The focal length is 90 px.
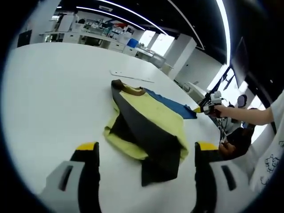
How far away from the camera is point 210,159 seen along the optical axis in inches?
2.38

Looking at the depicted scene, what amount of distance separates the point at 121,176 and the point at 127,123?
11.3 cm

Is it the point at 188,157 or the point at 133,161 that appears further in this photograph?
the point at 188,157

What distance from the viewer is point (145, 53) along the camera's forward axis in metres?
2.688

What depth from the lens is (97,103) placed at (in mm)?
234

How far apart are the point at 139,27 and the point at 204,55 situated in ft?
17.898

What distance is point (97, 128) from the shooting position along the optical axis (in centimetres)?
18.1

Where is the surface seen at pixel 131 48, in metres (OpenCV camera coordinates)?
(-0.375, -1.472, 2.154)

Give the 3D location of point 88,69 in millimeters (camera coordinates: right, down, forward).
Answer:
(-252, -153, 337)

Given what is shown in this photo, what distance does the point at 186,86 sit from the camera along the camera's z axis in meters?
3.068

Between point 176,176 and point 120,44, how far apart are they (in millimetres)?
2497

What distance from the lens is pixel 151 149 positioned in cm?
16.3

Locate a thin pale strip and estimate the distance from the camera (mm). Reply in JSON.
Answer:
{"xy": [131, 76], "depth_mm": 494}

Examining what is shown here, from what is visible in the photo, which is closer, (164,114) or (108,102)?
(108,102)

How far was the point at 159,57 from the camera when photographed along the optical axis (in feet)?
8.617

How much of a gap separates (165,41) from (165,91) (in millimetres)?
6132

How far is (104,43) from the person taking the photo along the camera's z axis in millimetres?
2083

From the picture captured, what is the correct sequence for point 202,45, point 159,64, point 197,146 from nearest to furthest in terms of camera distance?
point 197,146, point 159,64, point 202,45
